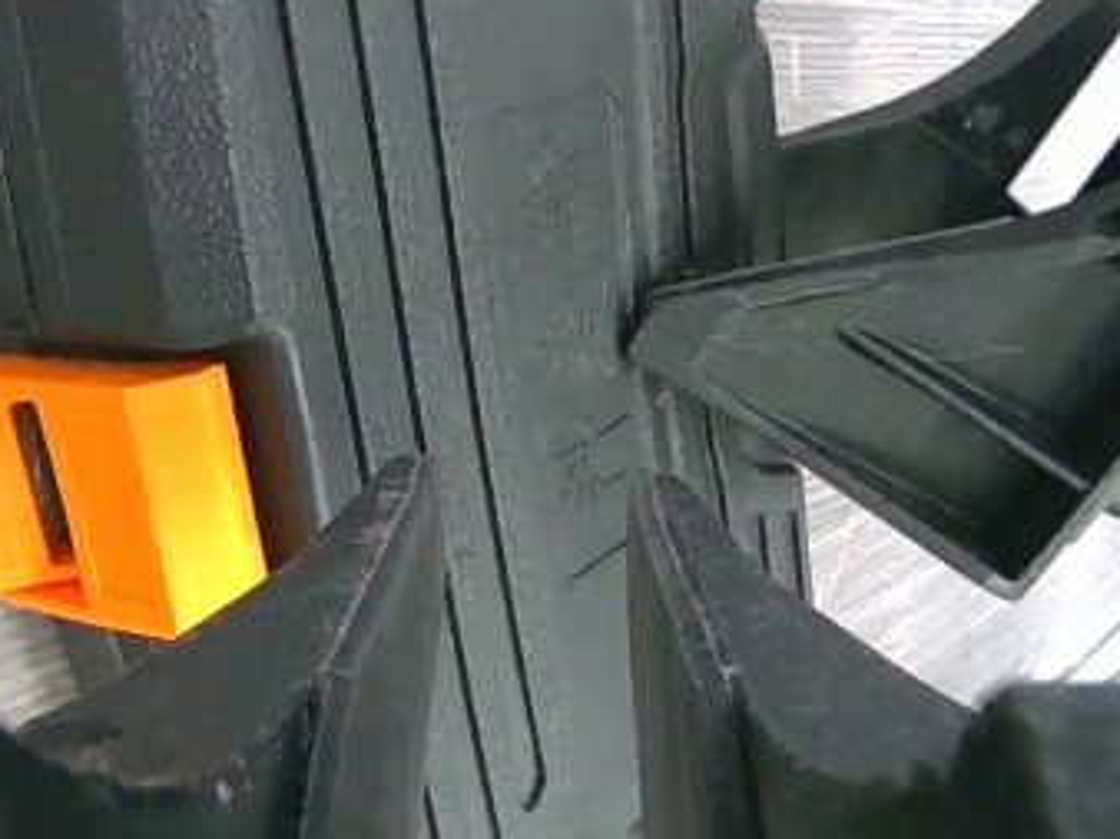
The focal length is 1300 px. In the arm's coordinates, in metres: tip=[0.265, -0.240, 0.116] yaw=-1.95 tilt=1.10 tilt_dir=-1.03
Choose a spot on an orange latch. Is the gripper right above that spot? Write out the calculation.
Orange latch: at (77, 492)
Going straight down, the gripper lands at: (337, 453)
Offset right in the image: about -0.023 m
Offset up in the image: about -0.005 m
Image right, in the arm's axes = (cos(yaw), sin(yaw)) = (cos(-1.95), sin(-1.95)) = (-0.370, -0.929)
Image up, in the arm's axes = (-sin(yaw), cos(yaw)) = (0.929, -0.370)
Move = offset right * image right + offset up * image up = -0.023 * (-0.370, -0.929) + (-0.005) * (0.929, -0.370) = (0.004, 0.023) m
New position = tip + move = (0.265, -0.240) + (0.004, 0.023) = (0.269, -0.217) m
Distance to move = sqrt(0.004^2 + 0.023^2) = 0.023 m
Lined up (within 0.02 m)? 0.023 >= 0.02, so no
